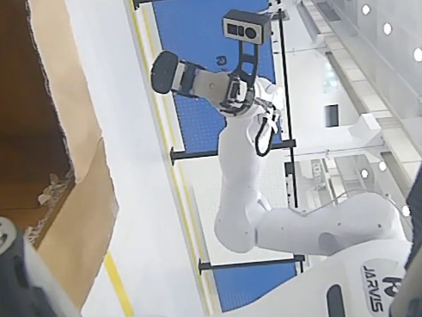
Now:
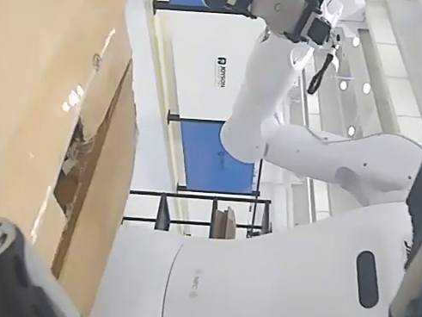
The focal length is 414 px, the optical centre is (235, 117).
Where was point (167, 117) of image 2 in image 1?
[198, 266]
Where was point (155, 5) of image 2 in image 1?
[172, 156]
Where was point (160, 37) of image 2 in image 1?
[181, 186]
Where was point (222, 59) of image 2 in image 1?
hidden
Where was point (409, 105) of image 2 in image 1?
out of view
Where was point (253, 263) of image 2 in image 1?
out of view
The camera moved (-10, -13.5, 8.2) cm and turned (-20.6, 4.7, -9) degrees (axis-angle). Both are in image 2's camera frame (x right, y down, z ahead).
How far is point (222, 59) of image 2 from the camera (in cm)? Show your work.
Same point in image 1: hidden, so can't triangulate
Depth by eye ≈ 382.6 cm
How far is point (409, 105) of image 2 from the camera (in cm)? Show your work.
Same point in image 1: out of view, so can't triangulate
Depth by eye ≈ 614.1 cm
